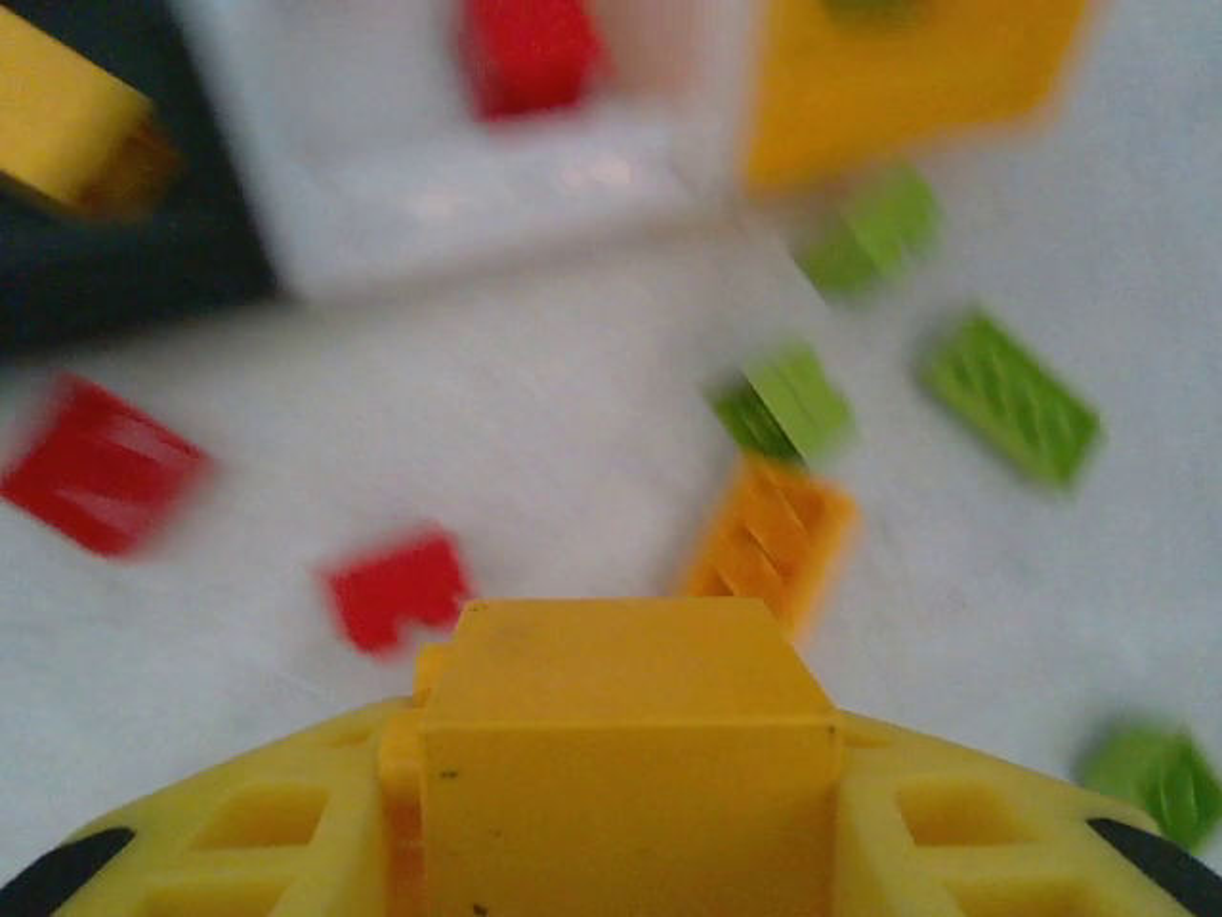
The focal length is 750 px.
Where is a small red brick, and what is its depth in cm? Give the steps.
Position in the image: (396, 589)
Endpoints: (337, 618), (464, 570)
Span in pixels = √((464 − 337)² + (618 − 570)²) = 136 px
Actual span ≈ 3.1 cm
Depth = focal length × actual span / span in pixels = 750 × 3.1 / 136 = 17.1 cm
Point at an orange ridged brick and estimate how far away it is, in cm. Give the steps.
Position in the image: (770, 545)
Endpoints: (713, 520), (832, 575)
Span in pixels = √((832 − 713)² + (575 − 520)²) = 131 px
Actual span ≈ 3.5 cm
Depth = focal length × actual span / span in pixels = 750 × 3.5 / 131 = 20.0 cm
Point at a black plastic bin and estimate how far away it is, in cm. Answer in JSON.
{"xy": [96, 268], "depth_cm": 15.8}
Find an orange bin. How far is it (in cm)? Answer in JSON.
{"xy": [898, 96], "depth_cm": 21.7}
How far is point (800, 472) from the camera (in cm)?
21.7
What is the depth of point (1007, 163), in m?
0.275
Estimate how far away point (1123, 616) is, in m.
0.263
